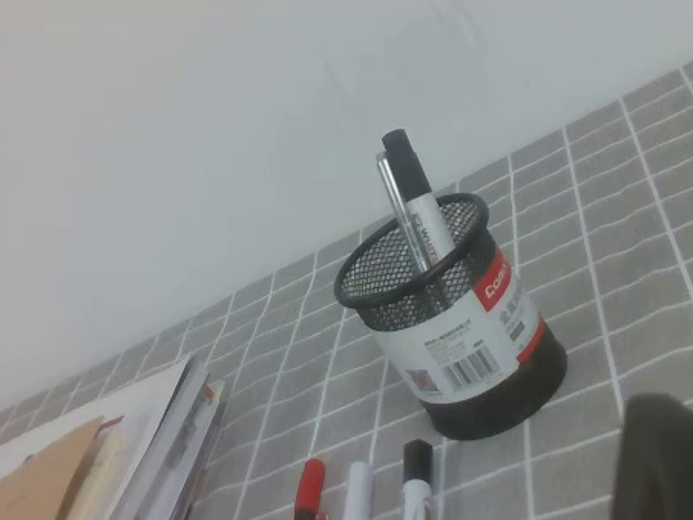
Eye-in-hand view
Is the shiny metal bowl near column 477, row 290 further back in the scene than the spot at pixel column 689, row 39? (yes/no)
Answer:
I don't see any shiny metal bowl in this image.
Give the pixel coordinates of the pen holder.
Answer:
column 449, row 316
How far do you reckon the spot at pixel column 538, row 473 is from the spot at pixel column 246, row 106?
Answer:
About 19 inches apart.
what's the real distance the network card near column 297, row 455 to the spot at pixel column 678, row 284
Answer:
I'd need a view that shows the network card, and this one doesn't.
